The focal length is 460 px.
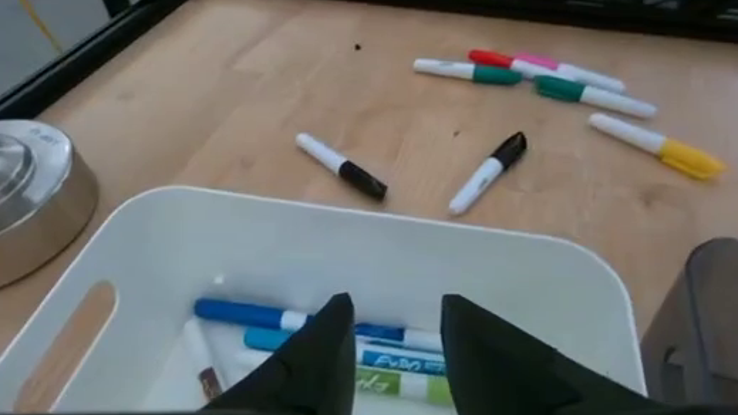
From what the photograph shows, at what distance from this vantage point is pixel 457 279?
0.192 metres

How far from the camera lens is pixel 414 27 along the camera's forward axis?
45.4 centimetres

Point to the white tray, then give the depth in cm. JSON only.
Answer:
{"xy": [390, 262], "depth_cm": 19.4}

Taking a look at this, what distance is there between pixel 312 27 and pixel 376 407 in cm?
37.8

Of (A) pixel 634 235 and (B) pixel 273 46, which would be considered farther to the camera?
(B) pixel 273 46

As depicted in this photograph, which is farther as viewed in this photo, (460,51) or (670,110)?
(460,51)

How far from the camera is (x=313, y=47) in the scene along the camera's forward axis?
17.06 inches

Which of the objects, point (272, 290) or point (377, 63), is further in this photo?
point (377, 63)

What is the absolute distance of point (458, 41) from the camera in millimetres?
432

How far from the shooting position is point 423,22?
1.511 ft

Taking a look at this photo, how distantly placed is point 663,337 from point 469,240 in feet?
0.295

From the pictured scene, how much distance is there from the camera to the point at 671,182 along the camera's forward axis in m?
0.302

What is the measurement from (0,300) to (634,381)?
31.0cm

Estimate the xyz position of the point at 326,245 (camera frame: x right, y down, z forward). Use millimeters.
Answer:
(-18, 16, 195)

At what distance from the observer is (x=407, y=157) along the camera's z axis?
32.5 centimetres

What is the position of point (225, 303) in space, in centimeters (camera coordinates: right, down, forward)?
(-7.3, 4.9, 22.7)

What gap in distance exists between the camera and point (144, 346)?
0.669ft

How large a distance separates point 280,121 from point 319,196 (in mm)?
89
